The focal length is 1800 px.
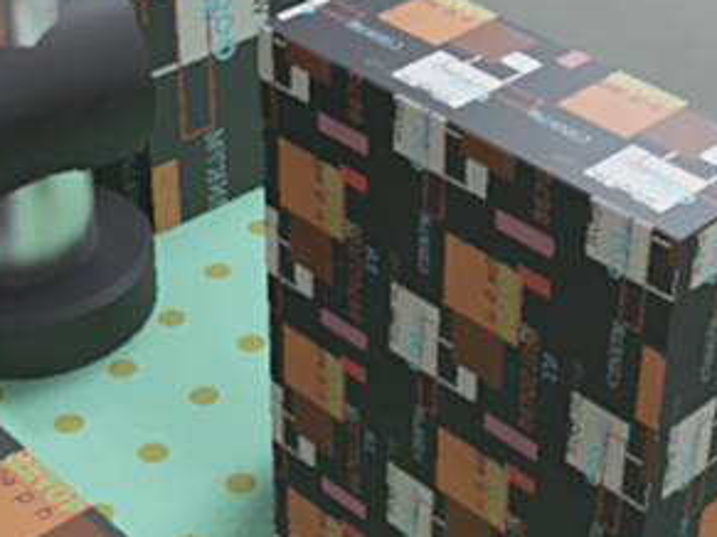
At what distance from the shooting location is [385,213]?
52.8 centimetres

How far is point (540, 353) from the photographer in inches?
19.72

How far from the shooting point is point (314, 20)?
0.538 metres

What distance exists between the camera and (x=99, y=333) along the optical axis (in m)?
0.775

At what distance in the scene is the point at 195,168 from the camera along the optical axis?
863 mm

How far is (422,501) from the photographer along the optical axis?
57.5 centimetres

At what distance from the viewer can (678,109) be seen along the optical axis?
0.496 meters

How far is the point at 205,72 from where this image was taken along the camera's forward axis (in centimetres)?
84.0
